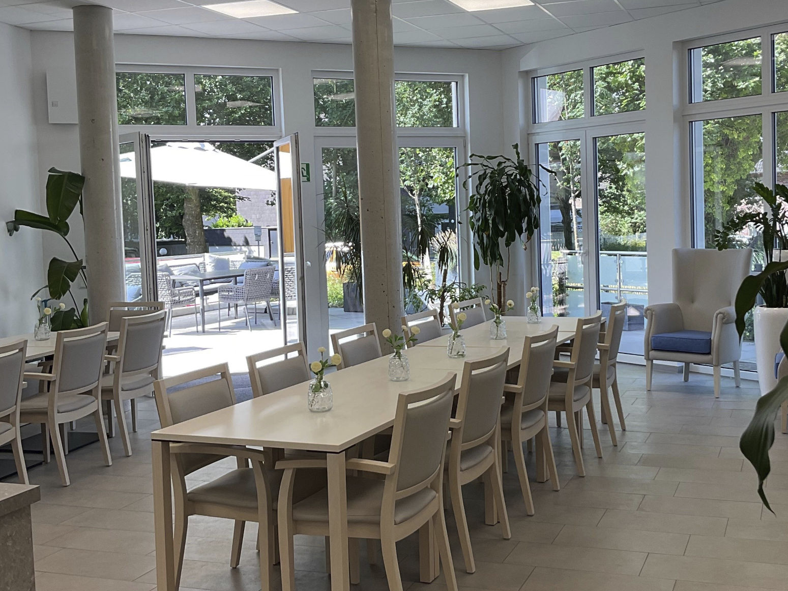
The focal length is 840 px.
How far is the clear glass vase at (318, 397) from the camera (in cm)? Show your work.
Opposite edges: (320, 379), (320, 412)
Real size ≈ 13.9 cm
Size in the image = 412 − 379 = 33 px
Distance = focal length × real size / size in the image = 840 × 13.9 / 33 = 353.8 cm
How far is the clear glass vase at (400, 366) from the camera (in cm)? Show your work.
Opposite edges: (400, 351), (400, 381)
Real size ≈ 15.2 cm
Size in the image = 381 − 351 = 30 px
Distance = focal length × real size / size in the image = 840 × 15.2 / 30 = 425.6 cm
